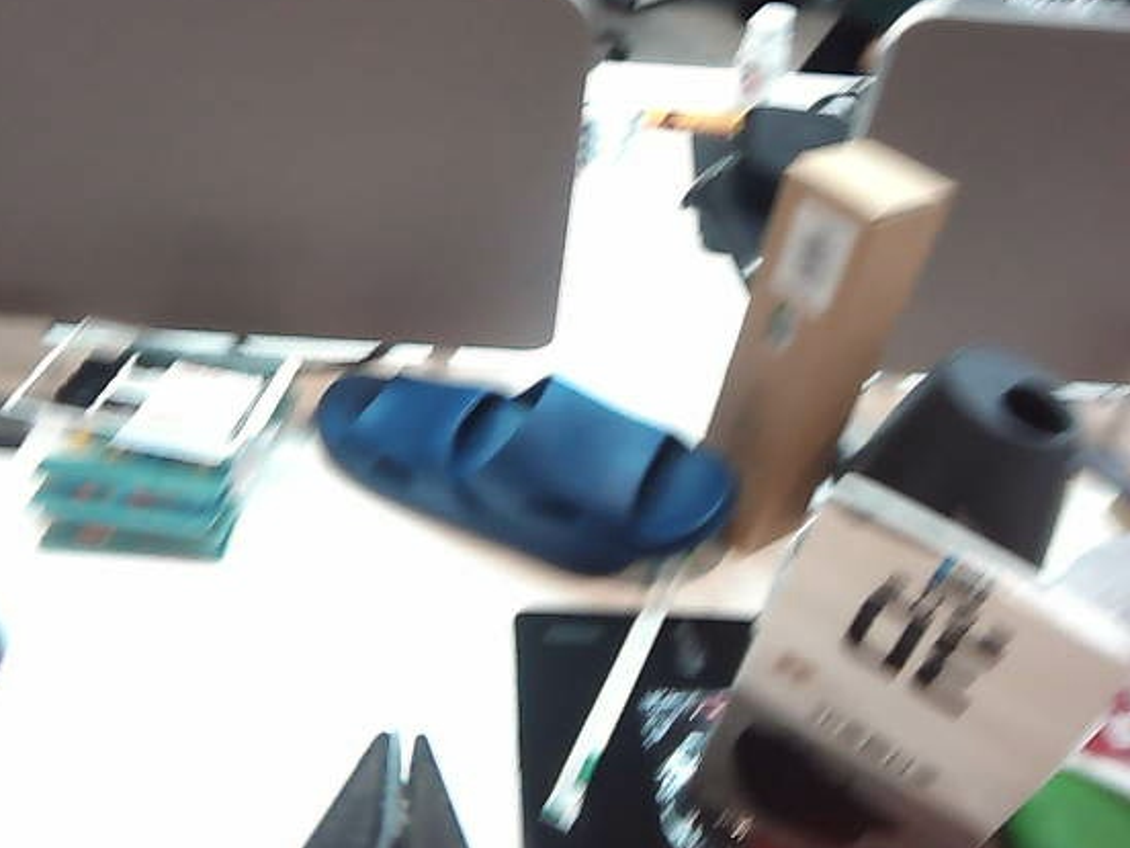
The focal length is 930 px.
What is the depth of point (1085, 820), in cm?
50.7
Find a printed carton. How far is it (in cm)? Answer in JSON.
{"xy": [918, 695], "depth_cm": 39.3}
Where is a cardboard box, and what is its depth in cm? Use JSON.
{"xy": [826, 334], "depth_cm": 55.5}
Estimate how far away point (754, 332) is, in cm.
60.3
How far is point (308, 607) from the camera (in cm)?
63.3
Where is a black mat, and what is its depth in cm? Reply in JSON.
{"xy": [621, 744], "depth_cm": 56.4}
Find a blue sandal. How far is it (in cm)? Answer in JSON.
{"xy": [516, 472], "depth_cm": 63.3}
